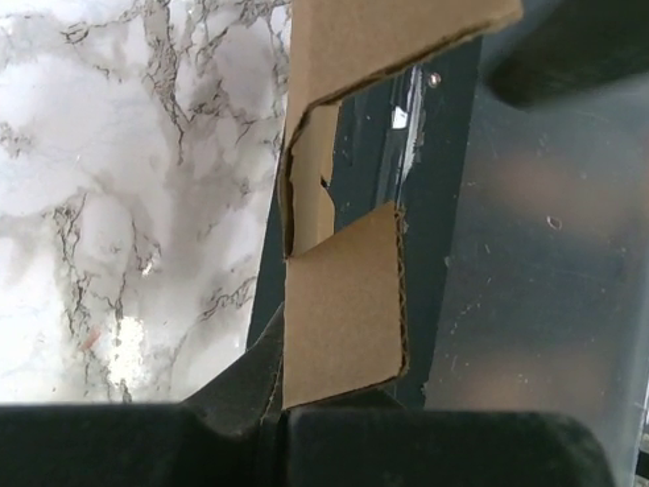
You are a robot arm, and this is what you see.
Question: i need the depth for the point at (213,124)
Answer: 29.8 cm

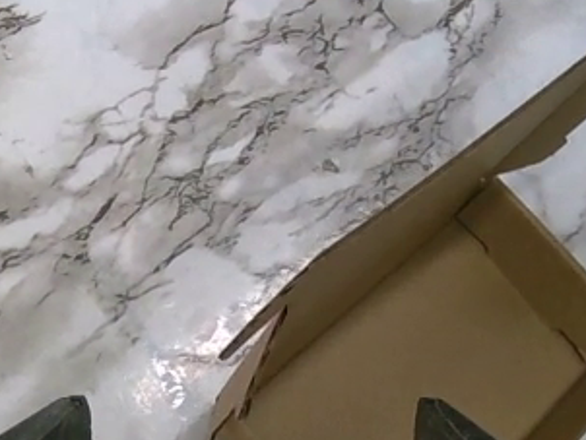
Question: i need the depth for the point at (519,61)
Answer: 33.9 cm

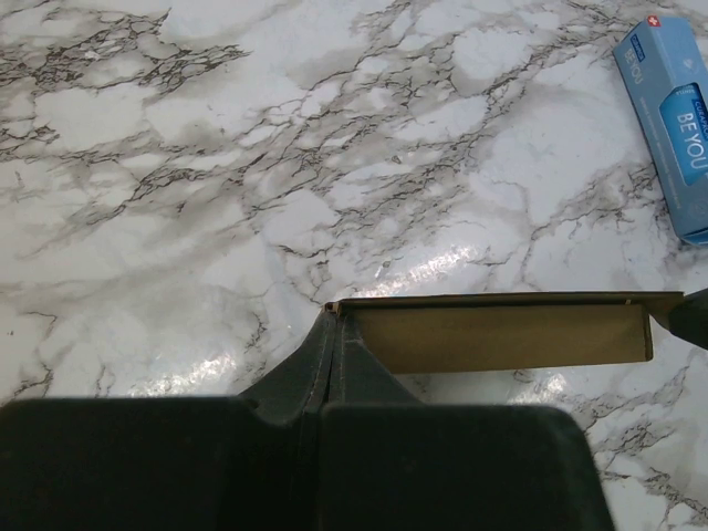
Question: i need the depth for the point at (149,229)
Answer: 23.5 cm

